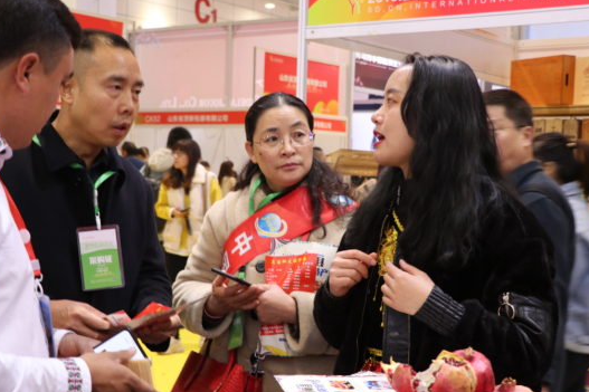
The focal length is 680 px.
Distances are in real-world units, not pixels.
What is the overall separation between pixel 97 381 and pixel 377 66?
35.4 ft

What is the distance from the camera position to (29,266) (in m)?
1.21

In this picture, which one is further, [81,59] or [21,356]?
[81,59]

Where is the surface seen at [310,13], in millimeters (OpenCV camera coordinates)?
(89, -1037, 3880)

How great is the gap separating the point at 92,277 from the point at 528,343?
3.75ft

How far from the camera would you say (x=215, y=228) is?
7.73 ft

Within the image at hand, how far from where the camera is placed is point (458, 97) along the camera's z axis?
5.53 ft

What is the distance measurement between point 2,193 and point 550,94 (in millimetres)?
4916

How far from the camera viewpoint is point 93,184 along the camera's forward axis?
1930 mm

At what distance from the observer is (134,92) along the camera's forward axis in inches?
80.0

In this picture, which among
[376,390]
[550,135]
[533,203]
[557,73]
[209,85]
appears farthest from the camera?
[209,85]

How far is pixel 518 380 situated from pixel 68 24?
1.22m

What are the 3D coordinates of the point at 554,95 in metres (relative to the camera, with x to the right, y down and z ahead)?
(2.03, -0.78, 5.32)

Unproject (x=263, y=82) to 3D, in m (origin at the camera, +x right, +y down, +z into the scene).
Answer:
(-0.42, -1.53, 9.14)

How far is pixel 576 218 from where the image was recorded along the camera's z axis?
9.37 feet

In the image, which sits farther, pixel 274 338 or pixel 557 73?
pixel 557 73

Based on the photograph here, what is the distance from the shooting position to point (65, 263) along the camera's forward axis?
1839 mm

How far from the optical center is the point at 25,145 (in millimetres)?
1304

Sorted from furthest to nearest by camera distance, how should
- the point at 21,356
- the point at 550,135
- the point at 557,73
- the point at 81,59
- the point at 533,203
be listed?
1. the point at 557,73
2. the point at 550,135
3. the point at 533,203
4. the point at 81,59
5. the point at 21,356

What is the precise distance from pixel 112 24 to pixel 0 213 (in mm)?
5495

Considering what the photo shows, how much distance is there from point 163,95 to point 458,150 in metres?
9.13

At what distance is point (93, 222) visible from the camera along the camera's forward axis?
191 cm
